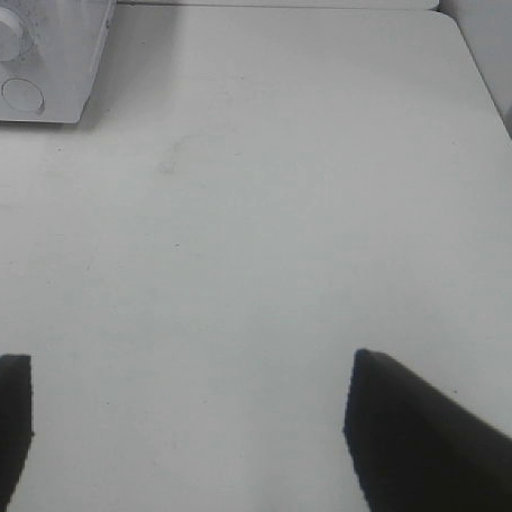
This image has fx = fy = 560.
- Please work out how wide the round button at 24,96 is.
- 1.4 in.
